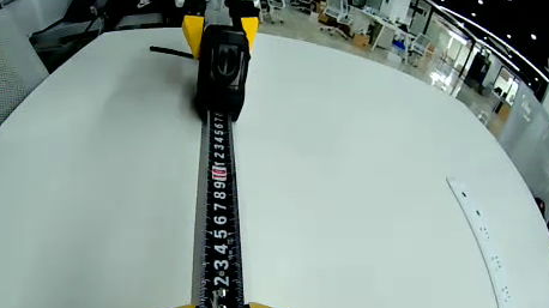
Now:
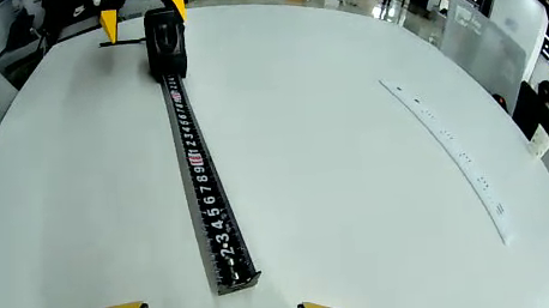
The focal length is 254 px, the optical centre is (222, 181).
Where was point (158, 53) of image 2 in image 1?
[211, 79]
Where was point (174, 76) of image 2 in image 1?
[223, 114]
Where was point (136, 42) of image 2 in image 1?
[188, 57]
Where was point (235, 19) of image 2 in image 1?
[303, 57]
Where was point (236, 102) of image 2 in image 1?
[287, 169]
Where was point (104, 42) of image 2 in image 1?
[156, 46]
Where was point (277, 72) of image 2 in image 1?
[340, 138]
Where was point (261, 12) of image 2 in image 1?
[331, 56]
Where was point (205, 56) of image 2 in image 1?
[263, 95]
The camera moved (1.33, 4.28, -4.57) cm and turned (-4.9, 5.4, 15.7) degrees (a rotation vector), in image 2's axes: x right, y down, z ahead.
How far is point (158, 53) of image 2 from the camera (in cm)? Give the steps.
In image 1: (211, 79)
Lens distortion: too large to triangulate
Depth by eye ~ 26.7 cm
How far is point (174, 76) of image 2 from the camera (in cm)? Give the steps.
In image 1: (223, 114)
Lens distortion: too large to triangulate
Depth by eye ~ 28.5 cm
